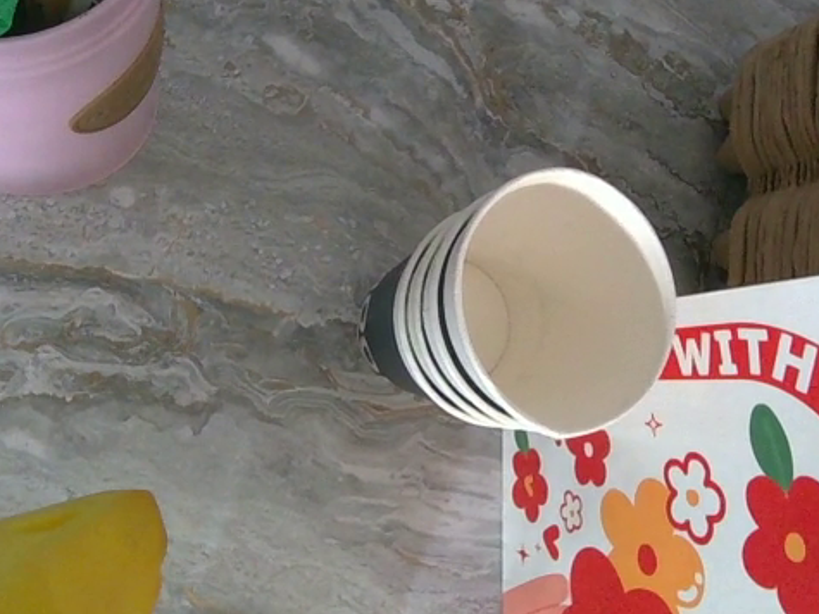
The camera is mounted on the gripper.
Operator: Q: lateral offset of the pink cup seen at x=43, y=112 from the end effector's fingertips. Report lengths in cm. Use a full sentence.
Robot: Measured left/right from the fingertips, the pink cup seen at x=43, y=112 sits 14.6 centimetres left.
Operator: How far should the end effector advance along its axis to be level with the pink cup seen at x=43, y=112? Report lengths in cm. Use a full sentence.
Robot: Depth-wise, along the approach, the pink cup seen at x=43, y=112 lies in front of the fingers by 14.6 centimetres.
